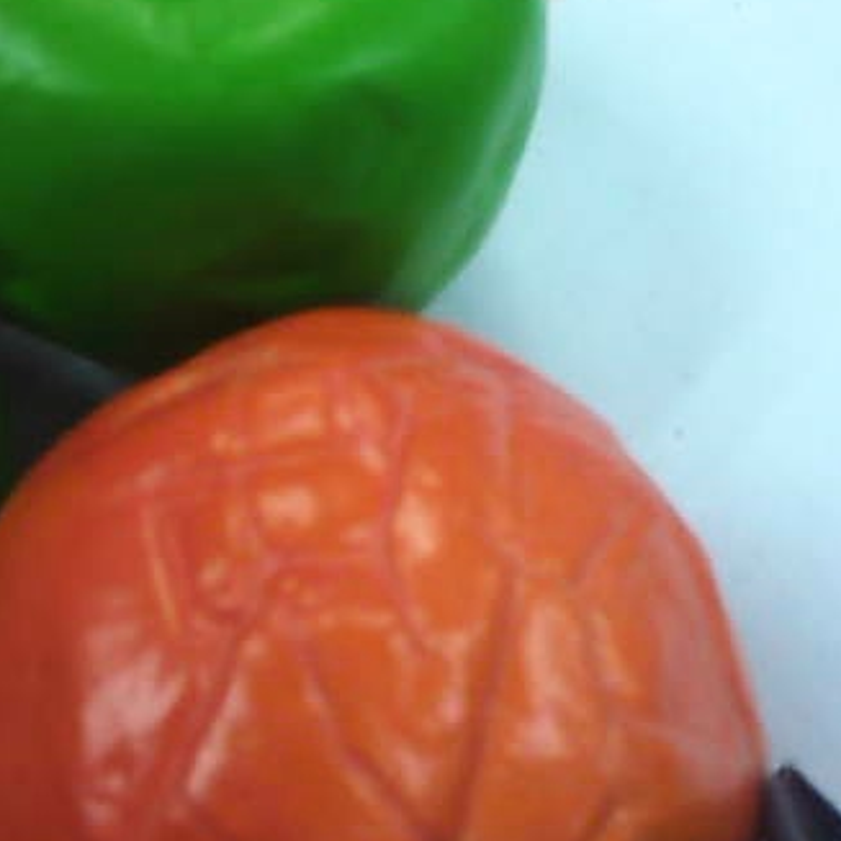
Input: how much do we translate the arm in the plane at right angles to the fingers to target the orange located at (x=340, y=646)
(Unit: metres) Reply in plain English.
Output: About 0.004 metres right and 0.020 metres up.
